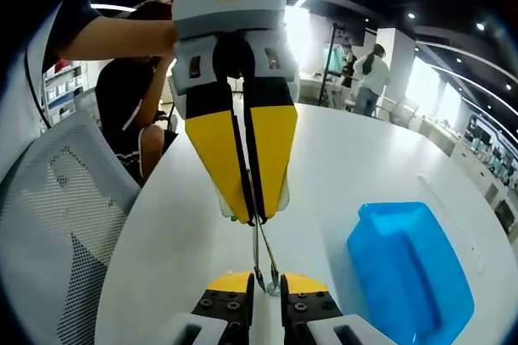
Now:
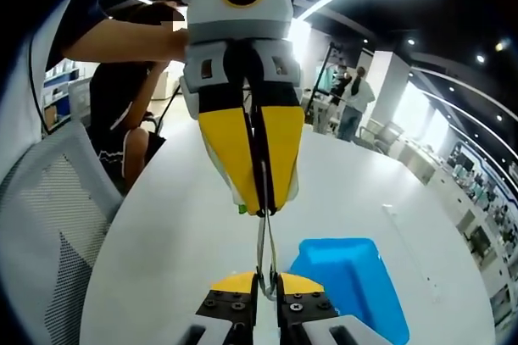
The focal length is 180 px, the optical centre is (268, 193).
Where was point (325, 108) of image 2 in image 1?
[339, 90]
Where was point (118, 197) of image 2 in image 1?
[133, 187]
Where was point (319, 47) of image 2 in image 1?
[322, 29]
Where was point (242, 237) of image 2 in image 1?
[287, 214]
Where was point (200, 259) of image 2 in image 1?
[239, 244]
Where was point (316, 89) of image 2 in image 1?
[327, 71]
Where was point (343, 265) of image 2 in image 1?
[399, 235]
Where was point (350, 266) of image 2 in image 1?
[405, 236]
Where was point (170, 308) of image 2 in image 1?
hidden
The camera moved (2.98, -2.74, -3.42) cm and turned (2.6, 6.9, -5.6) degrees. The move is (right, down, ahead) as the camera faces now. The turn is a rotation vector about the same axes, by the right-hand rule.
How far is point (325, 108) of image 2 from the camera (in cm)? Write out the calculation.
In image 1: (339, 90)
Lens distortion: too large to triangulate
Depth by eye ≈ 203.6 cm
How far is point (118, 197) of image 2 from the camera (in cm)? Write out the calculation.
In image 1: (133, 187)
Lens distortion: too large to triangulate
Depth by eye ≈ 22.3 cm
